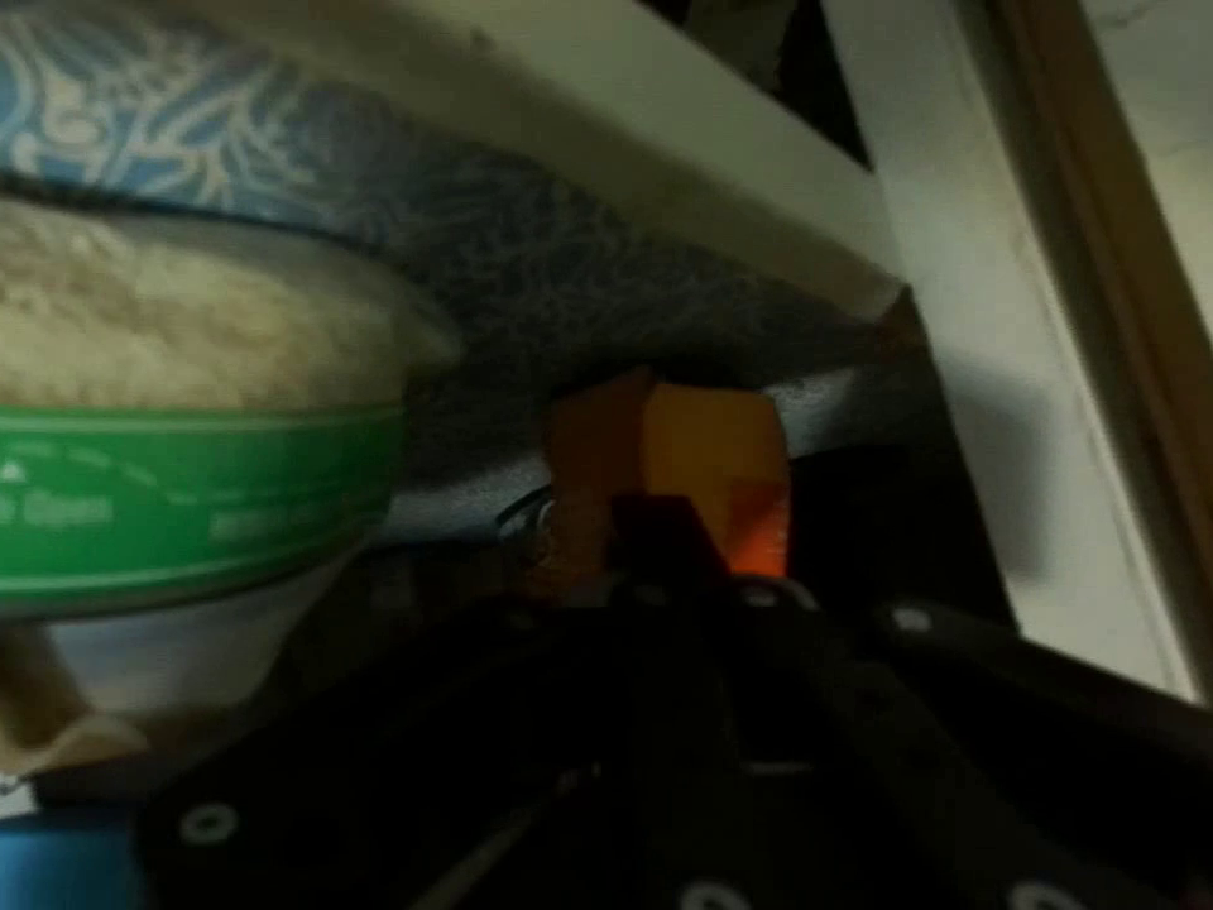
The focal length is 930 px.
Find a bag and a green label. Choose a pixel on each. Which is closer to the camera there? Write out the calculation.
Bag: pixel (717, 441), depth ≈ 17.7 cm
Green label: pixel (28, 493), depth ≈ 8.4 cm
Comparison: 8.4 < 17.7
Answer: green label
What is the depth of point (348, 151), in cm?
9.9
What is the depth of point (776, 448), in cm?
18.4
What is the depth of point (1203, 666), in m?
0.14
